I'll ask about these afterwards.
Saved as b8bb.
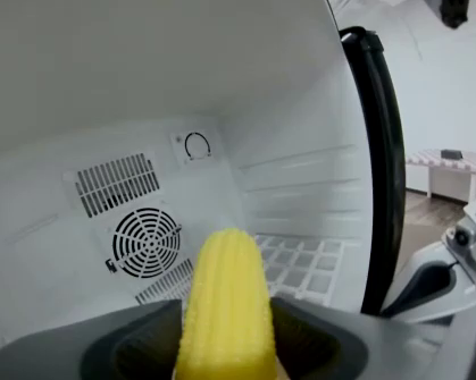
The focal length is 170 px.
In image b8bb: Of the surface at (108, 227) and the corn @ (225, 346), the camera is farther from the surface at (108, 227).
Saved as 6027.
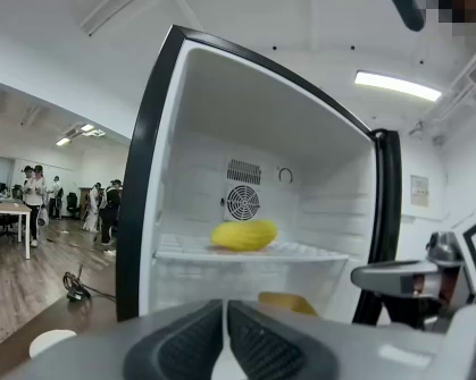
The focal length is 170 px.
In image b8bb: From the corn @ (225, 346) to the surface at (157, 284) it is 16.2 centimetres.
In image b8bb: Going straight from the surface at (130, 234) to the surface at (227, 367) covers 17.0 centimetres.
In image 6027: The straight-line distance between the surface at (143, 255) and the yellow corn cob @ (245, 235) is 17.0 centimetres.
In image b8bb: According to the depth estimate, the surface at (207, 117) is 27.5 centimetres from the camera.
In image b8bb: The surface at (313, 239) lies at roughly 24.1 centimetres from the camera.
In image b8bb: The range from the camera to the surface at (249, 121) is 25.7 centimetres.
